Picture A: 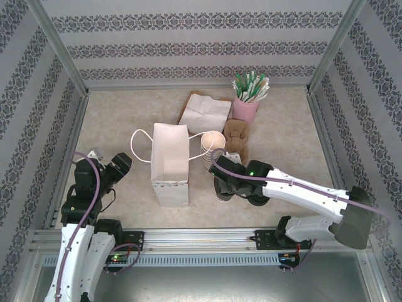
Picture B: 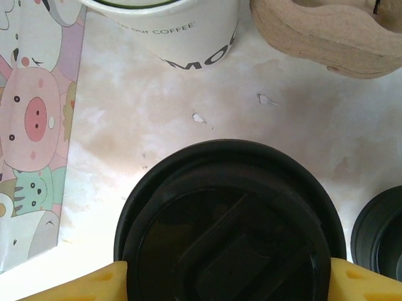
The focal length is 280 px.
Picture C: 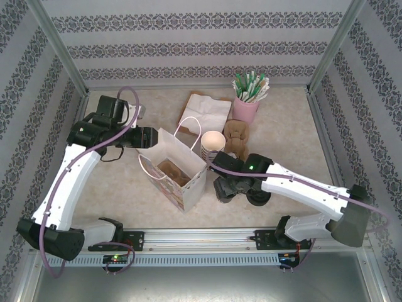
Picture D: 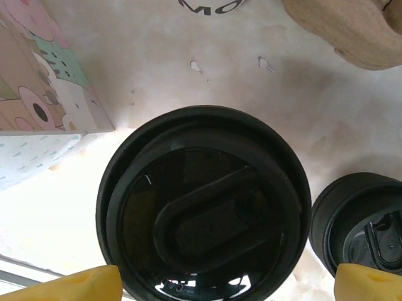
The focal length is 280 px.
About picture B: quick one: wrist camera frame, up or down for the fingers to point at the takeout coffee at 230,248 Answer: up
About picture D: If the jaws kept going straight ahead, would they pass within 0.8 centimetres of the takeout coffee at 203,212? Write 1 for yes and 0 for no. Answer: 0
